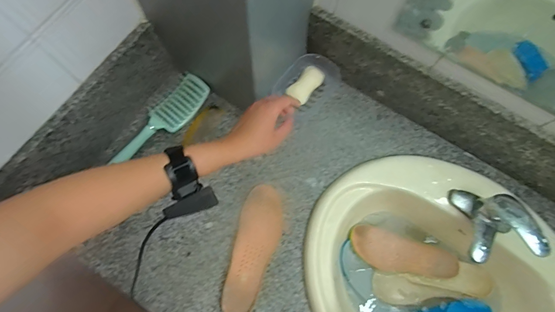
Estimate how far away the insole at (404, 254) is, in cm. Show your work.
Edges: (349, 238), (457, 274)
Physical size ≈ 24.5 cm
Apparent size = sqrt((457 - 349)^2 + (274 - 238)^2) = 114 px
Focal length ≈ 310 px
Depth = focal length * physical size / apparent size = 310 * 24.5 / 114 = 66.6 cm
